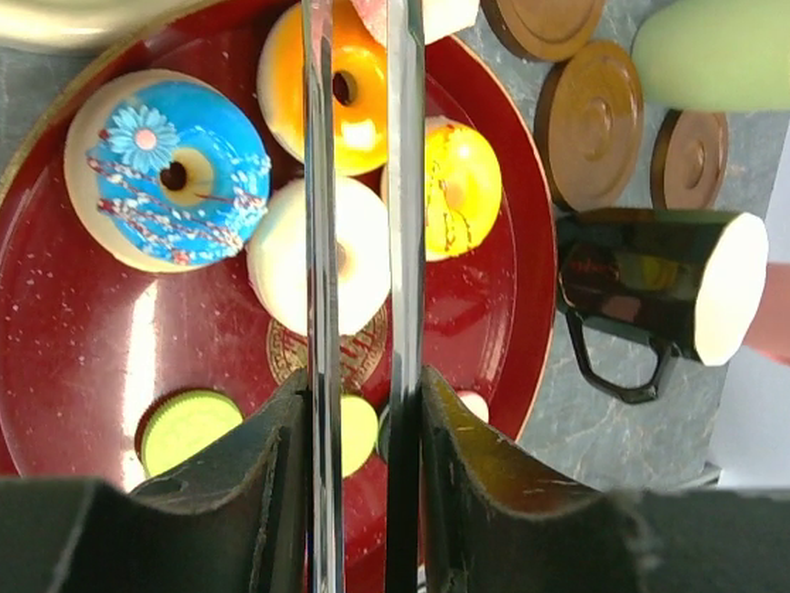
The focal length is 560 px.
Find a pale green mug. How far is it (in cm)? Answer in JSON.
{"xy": [734, 48], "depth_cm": 32.7}
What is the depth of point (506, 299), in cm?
35.1
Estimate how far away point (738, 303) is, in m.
0.302
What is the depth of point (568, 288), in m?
0.339
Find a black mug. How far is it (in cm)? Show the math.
Position in the image: (667, 282)
Edges: (661, 211), (661, 388)
Size in pixels = 388 − 211 = 177 px
Actual size ≈ 9.9 cm
Depth = focal length × actual size ÷ size in pixels = 560 × 9.9 ÷ 177 = 31.3 cm
